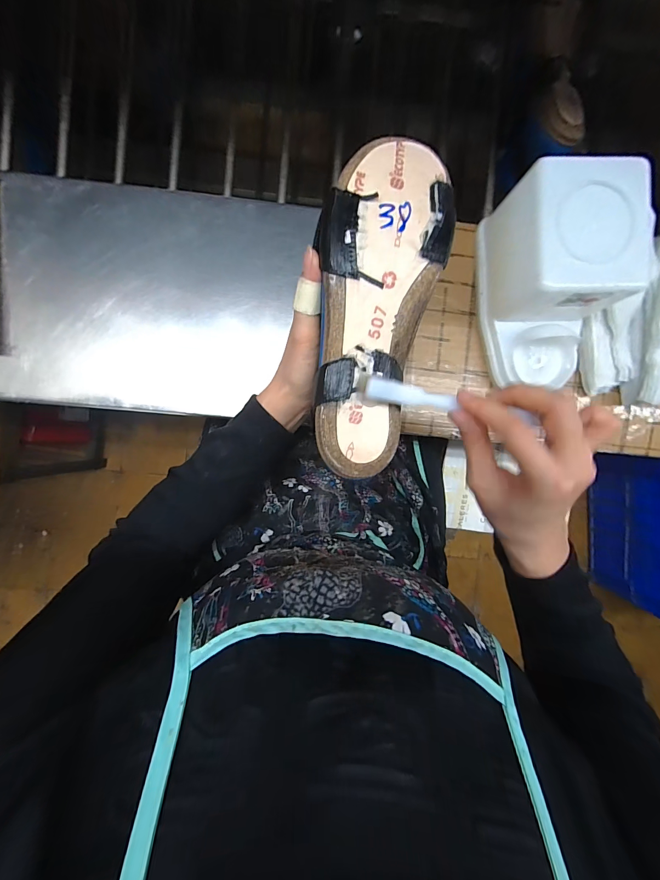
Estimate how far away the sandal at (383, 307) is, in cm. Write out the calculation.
Opposite edges: (413, 140), (325, 464)
True span ~ 23.0 cm
Apparent span = sqrt((413 - 325)**2 + (464 - 140)**2) = 336 px
Focal length ~ 350 px
Depth = focal length * true span / apparent span = 350 * 23.0 / 336 = 24.0 cm
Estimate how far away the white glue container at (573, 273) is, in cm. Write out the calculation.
Opposite edges: (561, 155), (561, 388)
True span ~ 22.2 cm
Apparent span = 388 - 155 = 233 px
Depth = focal length * true span / apparent span = 350 * 22.2 / 233 = 33.3 cm
